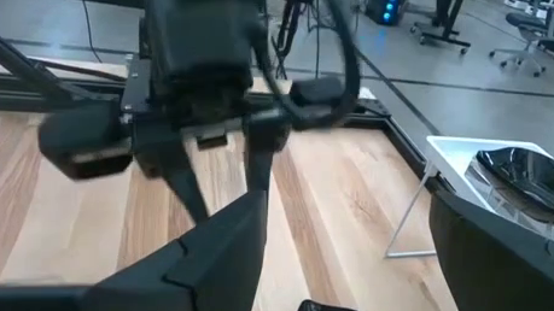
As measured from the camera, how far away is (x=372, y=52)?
3.821m

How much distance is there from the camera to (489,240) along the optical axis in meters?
0.074

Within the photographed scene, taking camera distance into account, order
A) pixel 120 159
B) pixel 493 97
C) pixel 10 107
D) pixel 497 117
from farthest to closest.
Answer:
1. pixel 493 97
2. pixel 497 117
3. pixel 10 107
4. pixel 120 159

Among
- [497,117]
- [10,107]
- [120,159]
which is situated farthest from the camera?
[497,117]

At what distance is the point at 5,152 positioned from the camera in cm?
48.6

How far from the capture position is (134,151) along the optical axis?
0.781 feet

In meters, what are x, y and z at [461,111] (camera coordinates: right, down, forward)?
(1.481, -0.352, 3.021)

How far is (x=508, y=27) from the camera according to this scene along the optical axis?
4.636 m

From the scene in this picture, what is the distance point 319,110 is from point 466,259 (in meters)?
0.181

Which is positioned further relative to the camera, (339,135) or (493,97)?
(493,97)

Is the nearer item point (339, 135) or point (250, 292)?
point (250, 292)

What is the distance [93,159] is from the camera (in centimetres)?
25.3

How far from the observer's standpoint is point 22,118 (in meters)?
0.547

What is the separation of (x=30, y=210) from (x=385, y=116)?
21.47 inches

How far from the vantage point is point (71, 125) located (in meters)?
0.237

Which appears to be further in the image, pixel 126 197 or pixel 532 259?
pixel 126 197

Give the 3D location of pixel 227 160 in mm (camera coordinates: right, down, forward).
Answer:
(-66, 7, 549)

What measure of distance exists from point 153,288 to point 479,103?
12.062 feet

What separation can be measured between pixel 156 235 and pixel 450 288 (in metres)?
0.371

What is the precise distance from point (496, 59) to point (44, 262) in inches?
198.94

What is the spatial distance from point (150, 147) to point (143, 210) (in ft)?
0.759

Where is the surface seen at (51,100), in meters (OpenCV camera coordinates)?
(-0.305, -0.075, 0.558)

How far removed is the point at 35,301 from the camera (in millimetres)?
38
